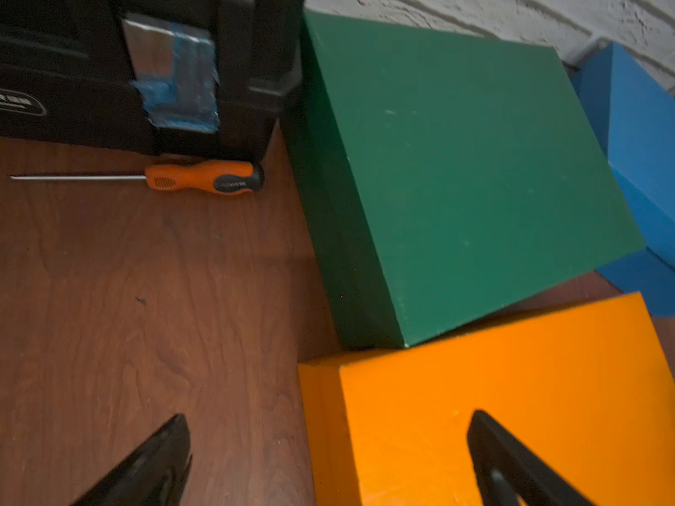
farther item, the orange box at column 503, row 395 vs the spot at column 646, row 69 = The spot at column 646, row 69
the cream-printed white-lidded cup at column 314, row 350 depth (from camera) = Not in the image
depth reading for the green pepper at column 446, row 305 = Not in frame
